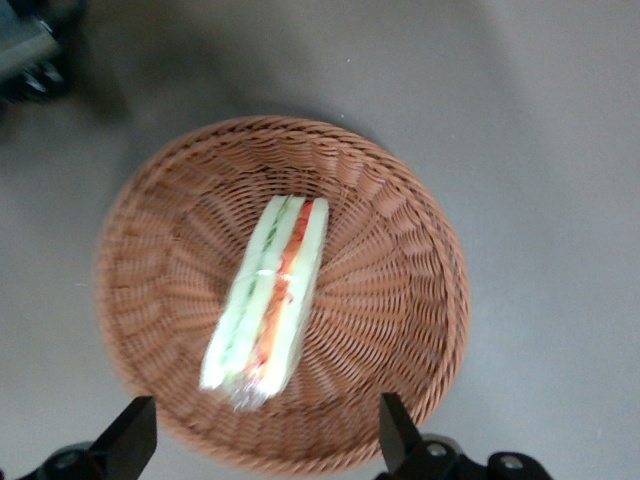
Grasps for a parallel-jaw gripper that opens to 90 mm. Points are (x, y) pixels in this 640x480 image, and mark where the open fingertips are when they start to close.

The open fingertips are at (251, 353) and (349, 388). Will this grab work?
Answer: No

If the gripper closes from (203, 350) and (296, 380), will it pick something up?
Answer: Yes

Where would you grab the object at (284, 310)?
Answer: [[200, 332], [308, 357]]

